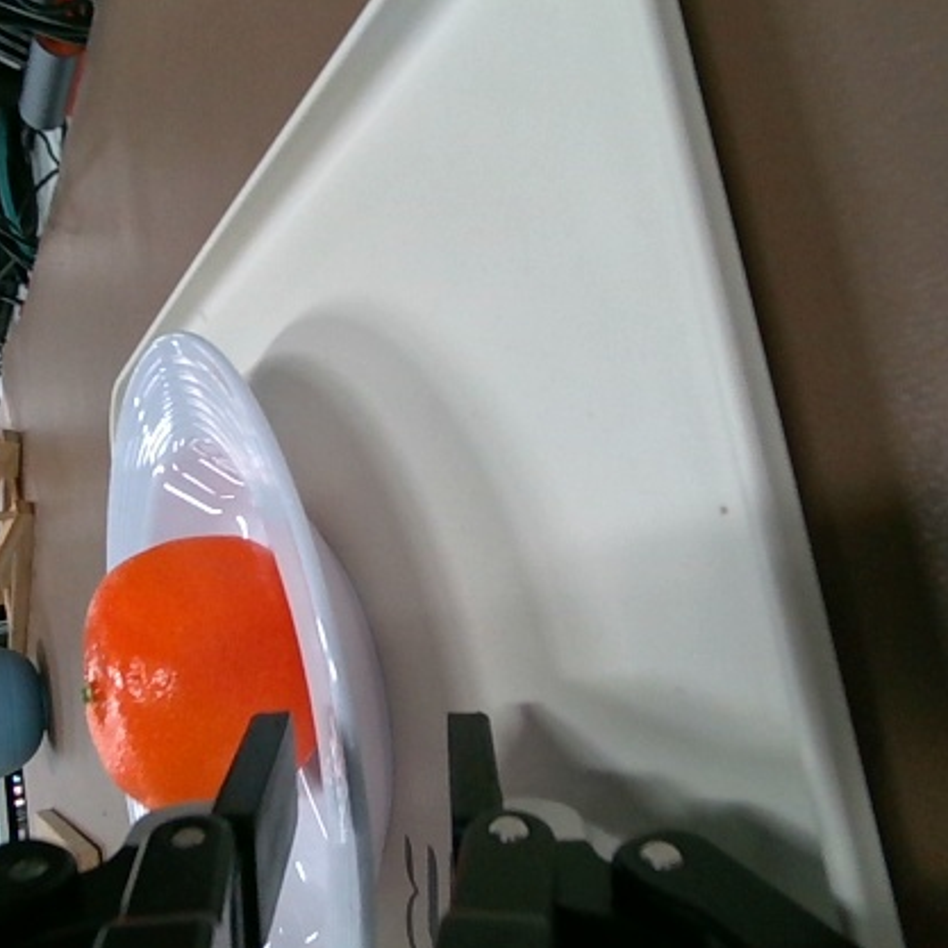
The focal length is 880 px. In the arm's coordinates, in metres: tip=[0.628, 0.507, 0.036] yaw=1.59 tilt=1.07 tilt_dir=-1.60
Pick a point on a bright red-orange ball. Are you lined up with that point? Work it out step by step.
Bright red-orange ball: pixel (192, 662)
Where the gripper would land if it went straight down: (367, 758)
Error right in the image ~ -0.056 m
Error up in the image ~ 0.005 m
Image right, in the arm's axes = (cos(yaw), sin(yaw)) = (cos(1.59), sin(1.59)) = (-0.019, 1.000)
Image up, in the arm's axes = (-sin(yaw), cos(yaw)) = (-1.000, -0.019)
Move = error right * image right + error up * image up = -0.056 * (-0.019, 1.000) + 0.005 * (-1.000, -0.019) = (-0.004, -0.056) m
New position = tip + move = (0.628, 0.507) + (-0.004, -0.056) = (0.624, 0.451) m
Length of the move = sqrt((-0.004)**2 + (-0.056)**2) = 0.056 m
Lined up (within 0.02 m)? 0.056 >= 0.02, so no
